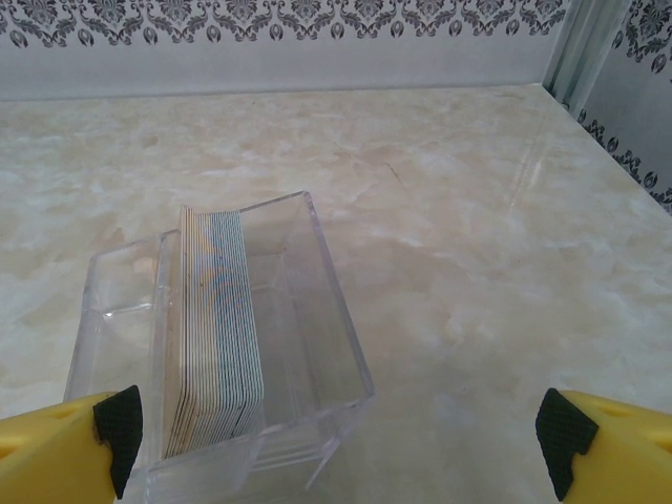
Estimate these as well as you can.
Depth to the credit cards seen at 215,315, please. Measure in centimetres. Round it. -> Roughly 14 centimetres
How far off is point 467,239 from whoever took this picture? Measure in centimetres. Round it. -> Roughly 26 centimetres
Tell me if the case seen at 315,315 is farther away than point 294,108. (yes/no) -> No
Of point 111,401 and point 636,61, which has the smaller depth? -> Point 111,401
which is deeper point 448,82 or point 347,397 -> Point 448,82
At what distance from the camera does point 287,33 appear? Measure in centimetres. Round it. -> Roughly 40 centimetres
Give me the direct distance from the case seen at 315,315 to the credit cards seen at 215,315. Measure in centimetres. Round it. -> Roughly 9 centimetres
